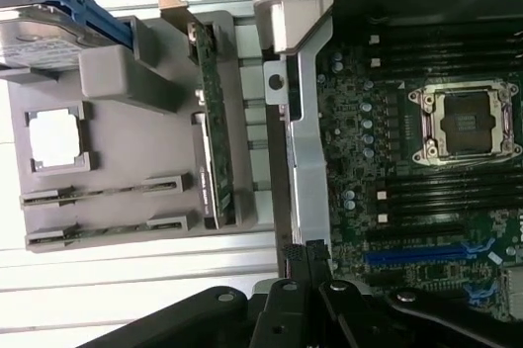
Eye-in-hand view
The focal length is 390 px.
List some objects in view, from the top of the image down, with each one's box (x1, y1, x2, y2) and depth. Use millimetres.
gray plastic block: [120, 16, 160, 70], 344 mm
gray plastic block: [79, 45, 181, 113], 226 mm
gray plastic block: [142, 172, 193, 196], 347 mm
gray plastic block: [20, 186, 74, 210], 341 mm
gray plastic block: [146, 211, 197, 231], 343 mm
gray plastic block: [26, 224, 78, 246], 342 mm

